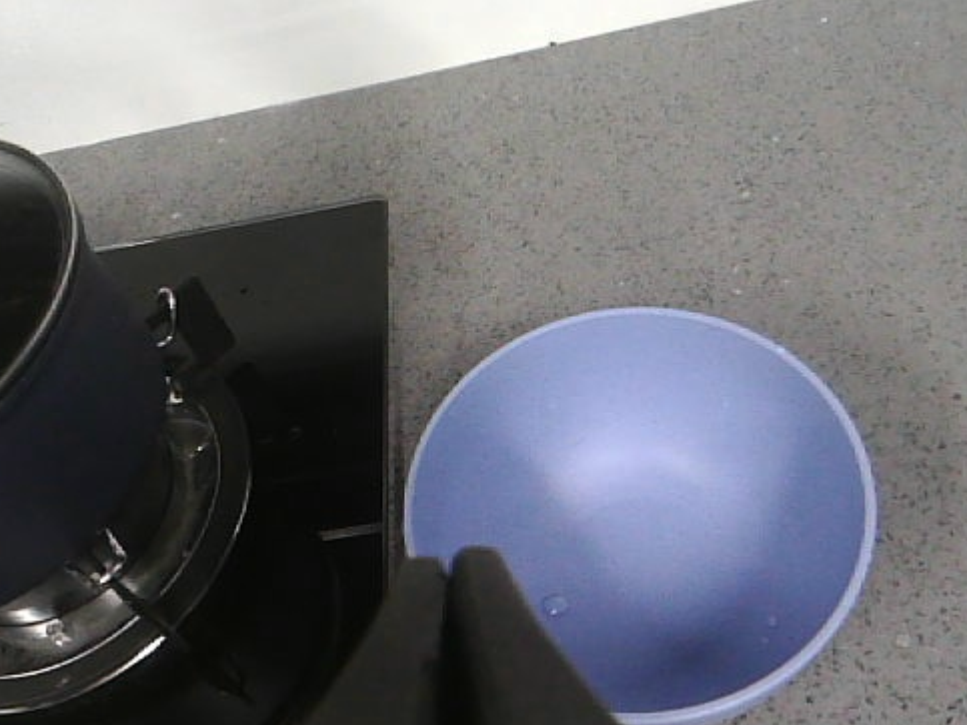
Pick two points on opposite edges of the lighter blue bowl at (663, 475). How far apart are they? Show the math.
Physical size ≈ 14.9 cm
Edges: (486, 360), (830, 636)
Apparent size = √((830 - 486)² + (636 - 360)²) = 441 px
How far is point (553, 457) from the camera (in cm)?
39.9
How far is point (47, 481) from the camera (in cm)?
32.5
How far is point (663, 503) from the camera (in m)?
0.383
